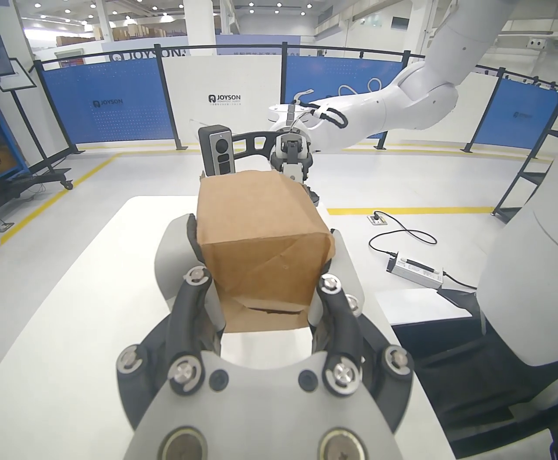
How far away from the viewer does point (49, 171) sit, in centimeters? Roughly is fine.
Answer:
218 centimeters
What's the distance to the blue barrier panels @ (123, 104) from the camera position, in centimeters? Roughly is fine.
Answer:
250 centimeters
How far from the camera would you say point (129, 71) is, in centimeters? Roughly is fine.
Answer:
228 centimeters
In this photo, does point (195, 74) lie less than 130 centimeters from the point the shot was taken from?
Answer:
no
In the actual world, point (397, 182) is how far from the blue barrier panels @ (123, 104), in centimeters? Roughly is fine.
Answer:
336 centimeters
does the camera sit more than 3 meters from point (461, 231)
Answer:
no
